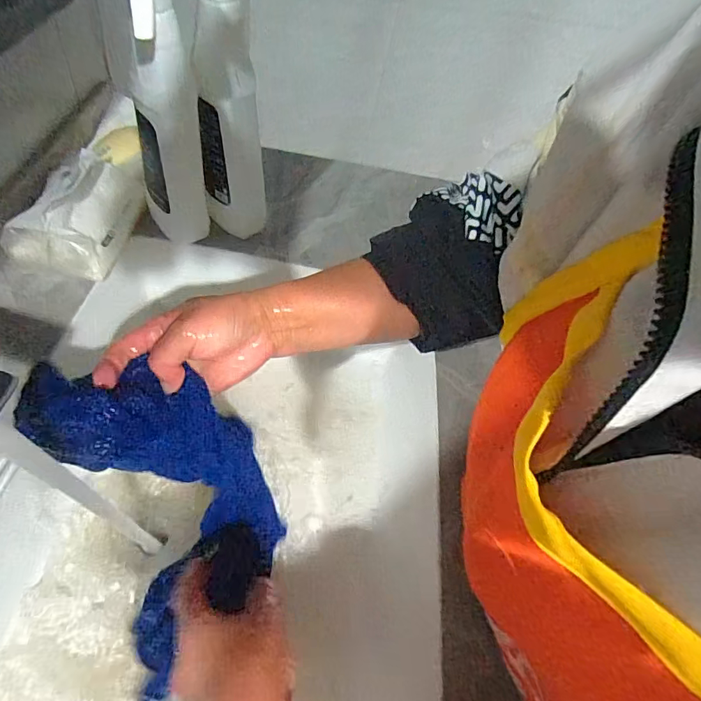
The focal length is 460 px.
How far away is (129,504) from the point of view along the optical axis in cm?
41.5

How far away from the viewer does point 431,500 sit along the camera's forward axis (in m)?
0.469

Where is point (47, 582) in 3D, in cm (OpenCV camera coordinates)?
(-25.4, 19.1, 37.0)

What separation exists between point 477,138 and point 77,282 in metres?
1.445

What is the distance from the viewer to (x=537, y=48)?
1308mm

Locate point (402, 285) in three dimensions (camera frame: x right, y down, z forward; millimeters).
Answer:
(37, -52, 350)

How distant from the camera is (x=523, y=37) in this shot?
1283mm

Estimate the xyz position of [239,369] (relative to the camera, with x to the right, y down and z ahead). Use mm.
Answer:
(-85, 12, 335)

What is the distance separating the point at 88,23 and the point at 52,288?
0.304 metres

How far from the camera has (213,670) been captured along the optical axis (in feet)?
0.823

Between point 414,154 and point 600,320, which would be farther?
point 414,154

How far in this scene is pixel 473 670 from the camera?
308 mm

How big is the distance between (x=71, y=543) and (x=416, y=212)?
40.4cm

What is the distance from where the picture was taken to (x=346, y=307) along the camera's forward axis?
34.2 centimetres

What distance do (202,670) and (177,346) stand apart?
183 millimetres

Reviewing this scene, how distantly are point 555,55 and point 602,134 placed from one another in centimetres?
144.5

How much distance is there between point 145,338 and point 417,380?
0.311 metres

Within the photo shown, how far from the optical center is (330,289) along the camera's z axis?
34.5cm

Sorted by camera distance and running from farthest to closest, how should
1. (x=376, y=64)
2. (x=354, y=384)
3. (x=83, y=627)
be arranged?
(x=376, y=64), (x=354, y=384), (x=83, y=627)

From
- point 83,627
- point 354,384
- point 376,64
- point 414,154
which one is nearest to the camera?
point 83,627

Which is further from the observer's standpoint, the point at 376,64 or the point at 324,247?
the point at 376,64

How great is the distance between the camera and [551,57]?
1325 millimetres

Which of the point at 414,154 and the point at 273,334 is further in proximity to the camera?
the point at 414,154
